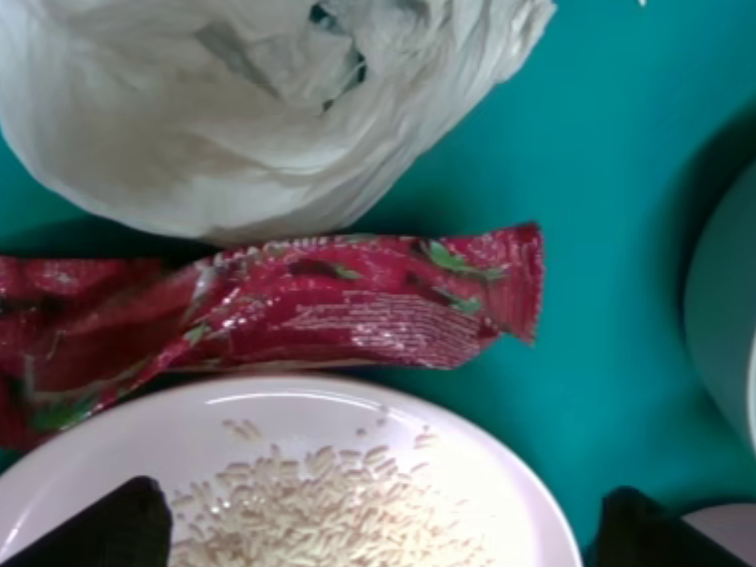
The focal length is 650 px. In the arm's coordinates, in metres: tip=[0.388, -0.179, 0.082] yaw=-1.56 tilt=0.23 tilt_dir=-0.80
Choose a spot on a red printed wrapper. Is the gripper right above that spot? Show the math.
Red printed wrapper: pixel (337, 301)
Spot straight below the gripper: (337, 342)
Offset right in the image ≈ 0.000 m
Offset up in the image ≈ 0.011 m
Image right, in the arm's axes = (cos(yaw), sin(yaw)) = (cos(-1.56), sin(-1.56)) = (0.011, -1.000)
Image up, in the arm's axes = (-sin(yaw), cos(yaw)) = (1.000, 0.011)
Move = offset right × image right + offset up × image up = 0.000 × (0.011, -1.000) + 0.011 × (1.000, 0.011) = (0.011, 0.000) m
Goal = tip + move = (0.388, -0.179) + (0.011, 0.000) = (0.399, -0.179) m
Length of the move = √(0.011² + 0.000²) = 0.011 m
Lined up (within 0.02 m)? 0.011 < 0.02, so yes
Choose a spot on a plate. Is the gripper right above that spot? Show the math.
Plate: pixel (160, 438)
Spot straight below the gripper: (337, 342)
Offset right in the image ≈ -0.046 m
Offset up in the image ≈ -0.029 m
Image right, in the arm's axes = (cos(yaw), sin(yaw)) = (cos(-1.56), sin(-1.56)) = (0.011, -1.000)
Image up, in the arm's axes = (-sin(yaw), cos(yaw)) = (1.000, 0.011)
Move = offset right × image right + offset up × image up = -0.046 × (0.011, -1.000) + (-0.029) × (1.000, 0.011) = (-0.030, 0.046) m
Goal = tip + move = (0.388, -0.179) + (-0.030, 0.046) = (0.358, -0.133) m
Length of the move = √((-0.030)² + 0.046²) = 0.055 m
Lined up (within 0.02 m)? 0.055 ≥ 0.02, so no
